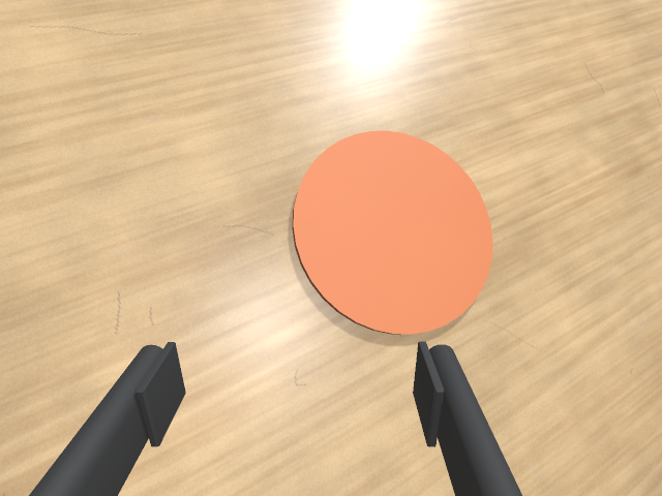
**distance from camera to the surface at (402,71)? Roughly is fine. Tell me briefly.**
Close to 200 millimetres.

**distance from camera to the coaster seen at (392,233)? Roughly is fine. Tell me briefly.**
Close to 169 millimetres.

**distance from camera to the surface at (76,96)? Roughly is fine. Tell me briefly.**
Close to 155 millimetres.

**distance from camera to the surface at (248,287)? Roughly is fine. Tell me briefly.**
Close to 152 millimetres.

**distance from camera to the surface at (170,447)? Roughly is fine. Tell me briefly.**
Close to 131 millimetres.

**distance from camera to the surface at (614,11)? Roughly is fine. Tell me briefly.**
Close to 257 millimetres.

**How far does the surface at (599,373) lie from the point of view of this shot? Roughly is fine. Tell me briefly.**
180 millimetres.

**How far would I have to move to get from the surface at (599,373) to the coaster seen at (392,233) in a straight line? Roughly is fine. Tell me briefly.**
Around 127 millimetres, point to point.

